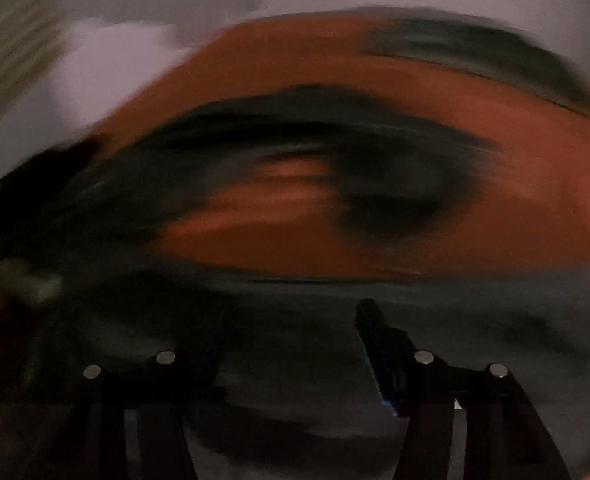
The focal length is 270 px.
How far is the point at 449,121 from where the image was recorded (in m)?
0.31

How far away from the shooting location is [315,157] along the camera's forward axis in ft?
0.97

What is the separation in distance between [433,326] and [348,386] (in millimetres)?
81

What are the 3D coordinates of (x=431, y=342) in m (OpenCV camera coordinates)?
(0.106, 0.080, 0.179)

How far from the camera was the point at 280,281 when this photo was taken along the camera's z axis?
0.786 ft

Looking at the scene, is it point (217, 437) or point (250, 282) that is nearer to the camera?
point (217, 437)

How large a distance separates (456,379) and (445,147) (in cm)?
27.6

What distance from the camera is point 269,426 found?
0.576ft

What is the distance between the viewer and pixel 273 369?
0.20 m

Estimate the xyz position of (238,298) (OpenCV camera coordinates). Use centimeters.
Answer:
(-5.2, 5.3, 23.9)

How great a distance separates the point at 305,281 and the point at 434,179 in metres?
0.17

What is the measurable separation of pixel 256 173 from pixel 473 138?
0.28 metres

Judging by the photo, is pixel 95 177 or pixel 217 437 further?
pixel 95 177

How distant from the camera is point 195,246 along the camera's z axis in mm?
279

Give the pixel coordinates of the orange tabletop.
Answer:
[534,184]

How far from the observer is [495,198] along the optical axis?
9.02 inches

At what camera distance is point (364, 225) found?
0.807ft

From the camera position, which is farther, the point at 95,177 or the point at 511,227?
the point at 95,177
